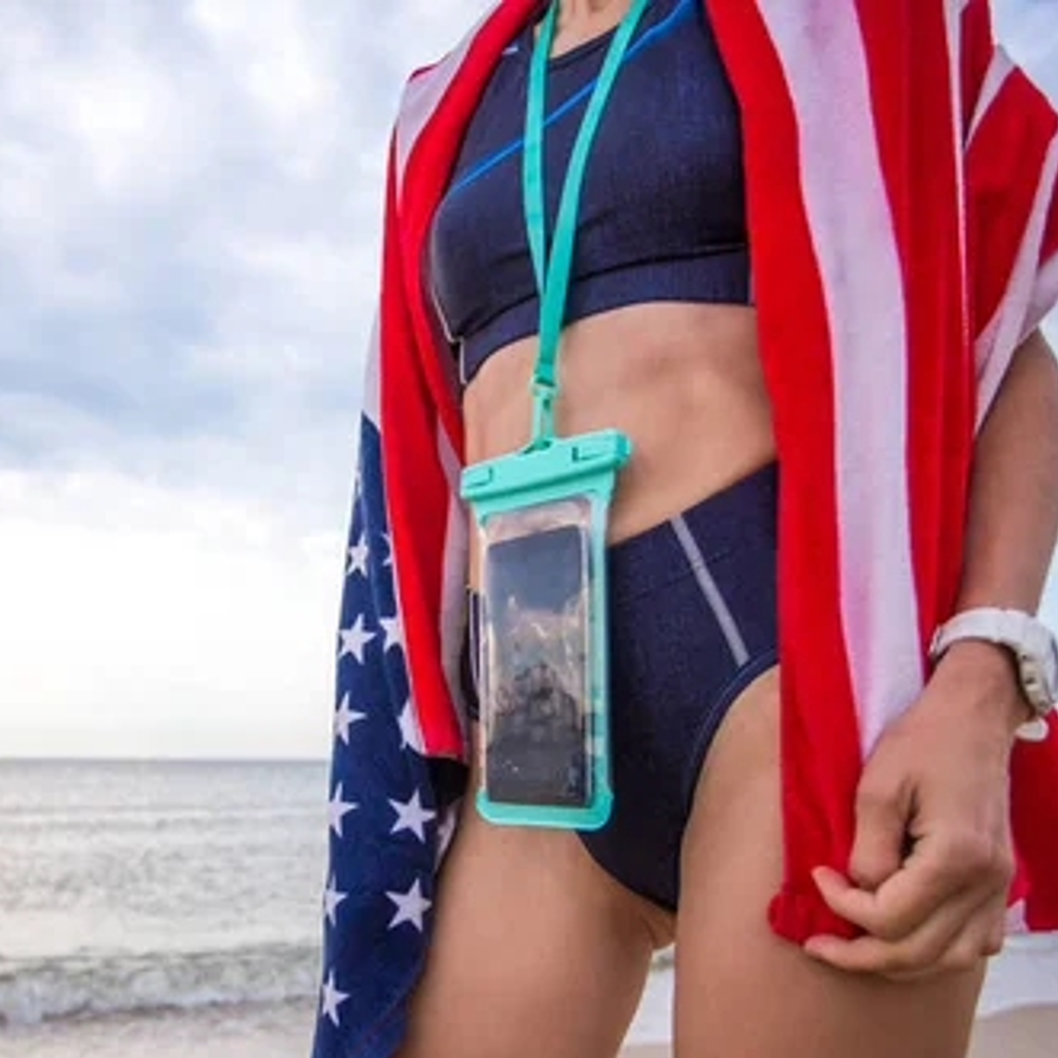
**Question:** What's the 3D distance the white wristwatch at column 1024, row 653 to the waterproof phone case at column 544, row 631? Use a full sentence.
**Answer:** The distance from the white wristwatch at column 1024, row 653 to the waterproof phone case at column 544, row 631 is 9.9 in.

**Question:** What's the 3D distance the point at column 835, row 663 to the navy bikini bottom at column 676, row 666? Use a full sentence.
**Answer:** The distance from the point at column 835, row 663 to the navy bikini bottom at column 676, row 666 is 4.3 in.

**Question:** What's the 3D distance the point at column 845, row 218 to the point at column 564, row 621? Use a full sentence.
**Answer:** The distance from the point at column 845, row 218 to the point at column 564, row 621 is 10.2 in.

**Question:** Find the distance between the navy bikini bottom at column 676, row 666 and the camera. Use a full sentence.
**Answer:** Along the camera's viewing axis, the navy bikini bottom at column 676, row 666 is 27.0 in out.

**Question:** Let me know the depth of the white wristwatch at column 1024, row 653. Use a full sentence.
**Answer:** The distance between the lens and the white wristwatch at column 1024, row 653 is 22.8 in.

**Question:** Where along the depth axis is the waterproof phone case at column 544, row 631, counting from the camera? Use a full sentence.
**Answer:** The waterproof phone case at column 544, row 631 lies at roughly 28.2 in from the camera.

**Question:** Report the depth value at the point at column 835, row 663. Use a full sentence.
**Answer:** The point at column 835, row 663 sits 23.4 in from the camera.

**Question:** What's the distance to the point at column 845, row 218 from the camera position? Use a full sentence.
**Answer:** In this image, the depth of the point at column 845, row 218 is roughly 24.9 in.

